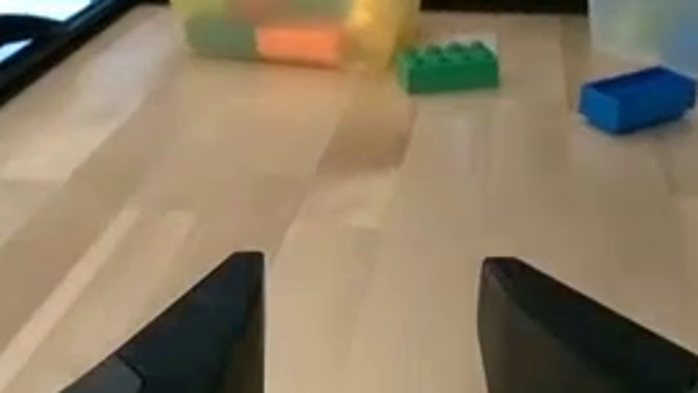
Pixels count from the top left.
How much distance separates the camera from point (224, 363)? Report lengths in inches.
2.9
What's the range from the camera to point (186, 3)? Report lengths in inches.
24.4
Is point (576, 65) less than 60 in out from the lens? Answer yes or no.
Yes
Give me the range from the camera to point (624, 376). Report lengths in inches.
2.9
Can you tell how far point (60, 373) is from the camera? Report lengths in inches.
12.9
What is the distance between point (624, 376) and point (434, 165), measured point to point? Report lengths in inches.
15.9
